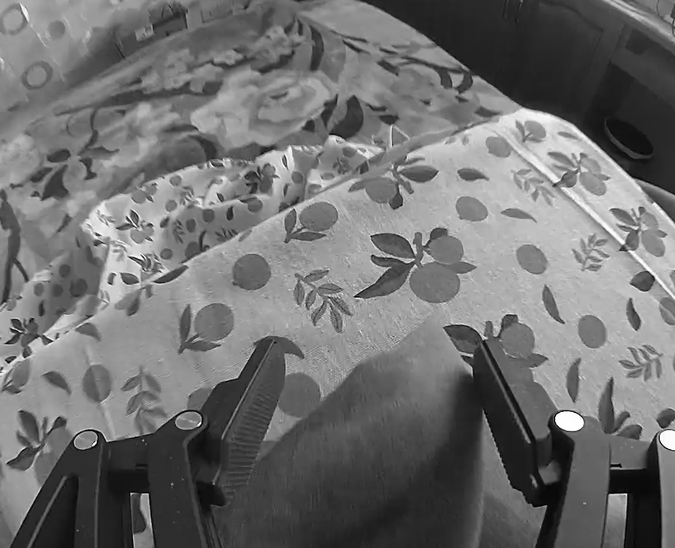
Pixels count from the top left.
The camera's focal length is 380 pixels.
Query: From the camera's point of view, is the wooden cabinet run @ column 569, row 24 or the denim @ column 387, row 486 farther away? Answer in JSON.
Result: {"answer": "wooden cabinet run"}
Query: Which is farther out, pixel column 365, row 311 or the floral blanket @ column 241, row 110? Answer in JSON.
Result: {"answer": "floral blanket @ column 241, row 110"}
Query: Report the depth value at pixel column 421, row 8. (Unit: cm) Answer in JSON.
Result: {"answer_cm": 123.3}
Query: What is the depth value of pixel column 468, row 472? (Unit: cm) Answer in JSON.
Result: {"answer_cm": 9.7}
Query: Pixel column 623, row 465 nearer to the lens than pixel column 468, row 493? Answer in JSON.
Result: {"answer": true}
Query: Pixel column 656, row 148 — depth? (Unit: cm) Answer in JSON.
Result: {"answer_cm": 101.1}
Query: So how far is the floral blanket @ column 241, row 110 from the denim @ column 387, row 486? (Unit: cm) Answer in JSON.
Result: {"answer_cm": 72.6}
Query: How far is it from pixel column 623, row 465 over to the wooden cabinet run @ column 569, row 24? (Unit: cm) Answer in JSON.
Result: {"answer_cm": 127.7}
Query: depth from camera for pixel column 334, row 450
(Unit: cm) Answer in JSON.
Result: {"answer_cm": 10.0}
